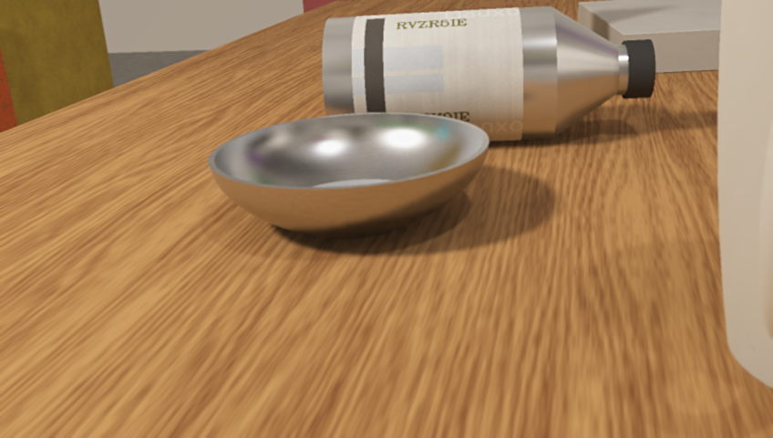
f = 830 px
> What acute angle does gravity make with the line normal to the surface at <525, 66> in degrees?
71 degrees
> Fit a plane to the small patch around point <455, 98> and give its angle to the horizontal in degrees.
83 degrees
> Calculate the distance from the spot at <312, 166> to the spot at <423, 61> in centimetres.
8.0 cm
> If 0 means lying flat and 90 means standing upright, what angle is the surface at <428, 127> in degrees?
73 degrees
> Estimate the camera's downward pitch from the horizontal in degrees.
20 degrees
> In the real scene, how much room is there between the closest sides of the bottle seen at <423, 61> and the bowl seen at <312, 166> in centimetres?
2.5 cm
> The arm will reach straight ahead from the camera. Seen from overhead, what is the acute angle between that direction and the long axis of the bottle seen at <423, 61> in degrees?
84 degrees
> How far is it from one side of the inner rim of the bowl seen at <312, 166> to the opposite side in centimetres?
10.9 cm
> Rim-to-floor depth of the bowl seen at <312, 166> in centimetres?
2.5 cm
